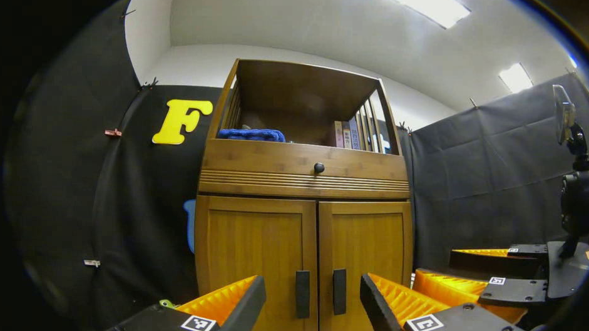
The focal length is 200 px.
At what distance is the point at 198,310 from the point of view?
0.248ft

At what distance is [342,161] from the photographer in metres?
0.50

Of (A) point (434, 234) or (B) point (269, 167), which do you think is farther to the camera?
(A) point (434, 234)

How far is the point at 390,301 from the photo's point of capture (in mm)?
82

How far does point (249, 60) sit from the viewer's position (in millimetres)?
687

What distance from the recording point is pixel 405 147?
4.630 ft

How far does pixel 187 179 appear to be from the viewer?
82.2 cm

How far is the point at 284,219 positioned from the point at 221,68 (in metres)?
1.84

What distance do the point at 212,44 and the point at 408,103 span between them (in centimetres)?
253.8

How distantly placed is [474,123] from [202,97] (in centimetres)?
170.3

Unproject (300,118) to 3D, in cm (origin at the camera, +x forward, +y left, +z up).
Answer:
(98.5, -2.6, 26.9)

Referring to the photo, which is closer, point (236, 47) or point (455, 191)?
point (455, 191)

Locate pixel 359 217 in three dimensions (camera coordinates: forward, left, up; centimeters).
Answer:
(44.7, -15.6, -14.0)

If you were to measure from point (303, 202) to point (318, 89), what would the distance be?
24.88 inches

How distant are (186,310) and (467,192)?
4.485 ft

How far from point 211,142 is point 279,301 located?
0.46 m

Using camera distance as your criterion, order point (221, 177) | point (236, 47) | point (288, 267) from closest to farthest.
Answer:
point (288, 267) < point (221, 177) < point (236, 47)

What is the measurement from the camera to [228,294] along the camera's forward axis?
0.336ft

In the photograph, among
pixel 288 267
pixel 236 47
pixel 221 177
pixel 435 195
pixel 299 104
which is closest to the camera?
pixel 288 267

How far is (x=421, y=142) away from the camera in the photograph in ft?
4.38

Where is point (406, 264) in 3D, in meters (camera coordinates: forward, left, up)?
(0.415, -0.300, -0.301)

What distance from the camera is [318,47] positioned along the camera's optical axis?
6.746 ft

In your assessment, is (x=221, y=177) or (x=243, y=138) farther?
(x=243, y=138)
